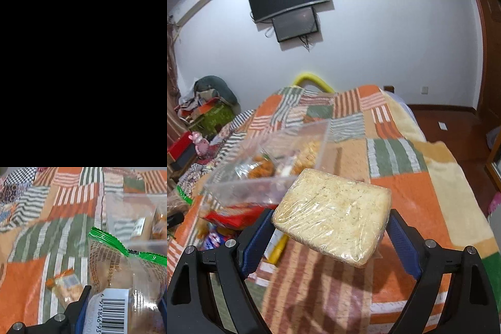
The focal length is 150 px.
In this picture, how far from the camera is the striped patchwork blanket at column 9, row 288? 25.8 cm
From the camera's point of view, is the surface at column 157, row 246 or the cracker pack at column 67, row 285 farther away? The cracker pack at column 67, row 285
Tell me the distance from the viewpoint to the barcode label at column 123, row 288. 9.5 cm
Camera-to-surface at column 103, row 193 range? 52.4 cm
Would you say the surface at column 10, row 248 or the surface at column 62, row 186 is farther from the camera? The surface at column 62, row 186
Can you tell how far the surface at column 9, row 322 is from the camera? 20.3 cm
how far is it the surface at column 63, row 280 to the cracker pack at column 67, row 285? 1.2 cm
